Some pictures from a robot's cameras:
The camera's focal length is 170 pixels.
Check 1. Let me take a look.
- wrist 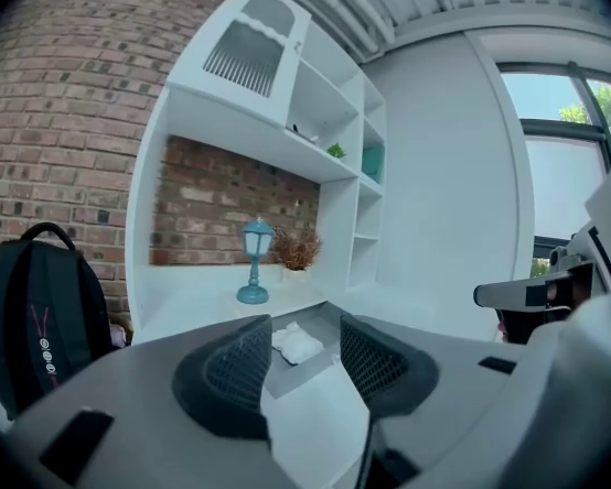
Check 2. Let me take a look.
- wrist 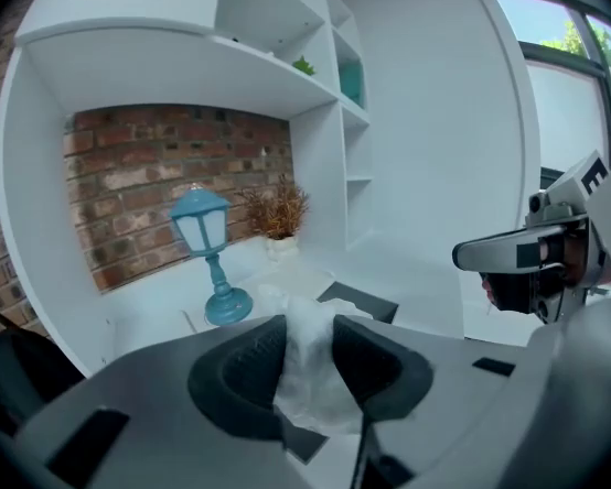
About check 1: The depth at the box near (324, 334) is three hundred sixty-nine millimetres.
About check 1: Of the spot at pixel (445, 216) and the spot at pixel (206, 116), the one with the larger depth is the spot at pixel (445, 216).
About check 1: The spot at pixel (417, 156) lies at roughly seven hundred sixteen millimetres from the camera.
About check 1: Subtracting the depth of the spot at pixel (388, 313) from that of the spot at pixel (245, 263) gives one hundred ninety-two millimetres.
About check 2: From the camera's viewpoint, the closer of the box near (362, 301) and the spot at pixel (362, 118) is the box near (362, 301).
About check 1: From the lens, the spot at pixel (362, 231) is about nine hundred thirty-two millimetres away.
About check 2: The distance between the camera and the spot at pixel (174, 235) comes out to four hundred sixteen millimetres.
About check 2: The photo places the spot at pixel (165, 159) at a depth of three hundred forty-seven millimetres.
